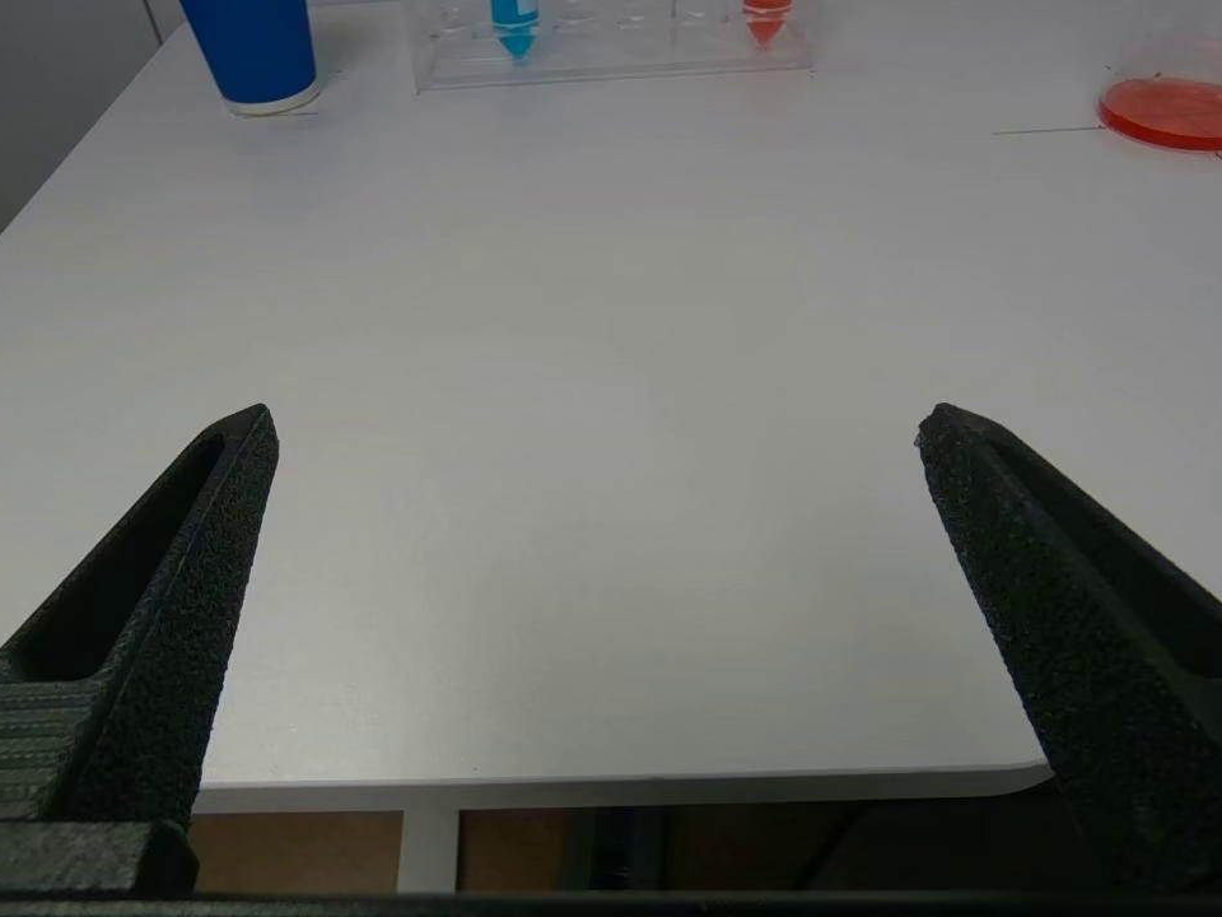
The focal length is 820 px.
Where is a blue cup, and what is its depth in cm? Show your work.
Location: (251, 59)
Edge pixels: (204, 59), (312, 48)
Apparent size = sqrt((312 - 204)^2 + (59 - 48)^2) = 109 px
Actual size ≈ 6.2 cm
Distance = focal length * actual size / apparent size = 820 * 6.2 / 109 = 46.6 cm
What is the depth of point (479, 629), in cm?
23.6
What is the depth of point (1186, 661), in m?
0.080
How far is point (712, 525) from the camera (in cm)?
25.7
